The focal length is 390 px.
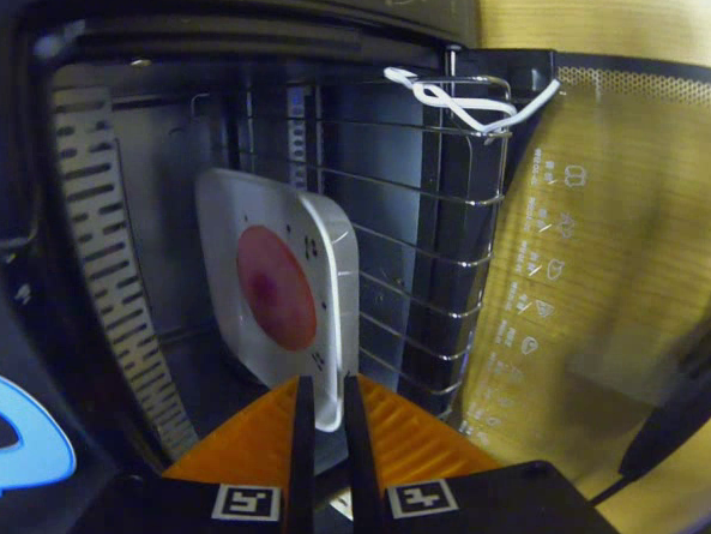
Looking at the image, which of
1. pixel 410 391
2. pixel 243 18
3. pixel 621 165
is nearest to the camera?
pixel 243 18

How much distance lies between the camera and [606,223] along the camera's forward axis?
0.463 feet

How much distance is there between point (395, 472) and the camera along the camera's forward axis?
0.285 feet

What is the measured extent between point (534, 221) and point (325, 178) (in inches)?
4.57

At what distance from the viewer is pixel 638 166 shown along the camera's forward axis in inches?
4.93

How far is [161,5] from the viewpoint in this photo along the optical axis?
58 mm

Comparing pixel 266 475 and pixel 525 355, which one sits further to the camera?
pixel 525 355

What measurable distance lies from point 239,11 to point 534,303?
17.6 centimetres

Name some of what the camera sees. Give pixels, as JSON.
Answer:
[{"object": "white cord", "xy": [470, 112]}, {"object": "wire rack", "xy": [429, 222]}, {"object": "ribbed inner wall", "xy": [112, 258]}, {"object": "glass door", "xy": [651, 258]}, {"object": "white plate", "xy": [279, 288]}, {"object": "toaster oven", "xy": [220, 138]}]

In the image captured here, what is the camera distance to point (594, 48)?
0.118m

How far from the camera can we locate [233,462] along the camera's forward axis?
8.9 cm

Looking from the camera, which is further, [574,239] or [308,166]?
[308,166]

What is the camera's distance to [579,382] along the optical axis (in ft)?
0.531

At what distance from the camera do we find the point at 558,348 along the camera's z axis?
0.545 ft

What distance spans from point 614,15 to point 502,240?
0.138m

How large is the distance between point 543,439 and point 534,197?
0.503 feet

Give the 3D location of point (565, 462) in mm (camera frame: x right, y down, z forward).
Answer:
(125, 138, 173)

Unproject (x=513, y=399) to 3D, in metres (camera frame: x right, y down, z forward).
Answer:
(0.086, 0.084, 0.186)
